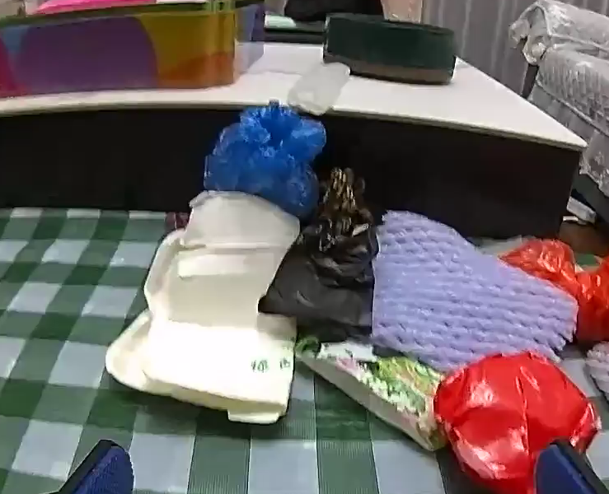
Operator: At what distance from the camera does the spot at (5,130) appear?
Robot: Approx. 37.3 cm.
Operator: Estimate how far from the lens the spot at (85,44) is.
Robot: Approx. 37.4 cm.
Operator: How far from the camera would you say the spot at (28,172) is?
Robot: Approx. 39.1 cm.
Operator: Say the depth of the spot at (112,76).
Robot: Approx. 38.9 cm.
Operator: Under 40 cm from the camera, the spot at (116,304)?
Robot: Yes.
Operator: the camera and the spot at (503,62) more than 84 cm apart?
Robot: Yes.
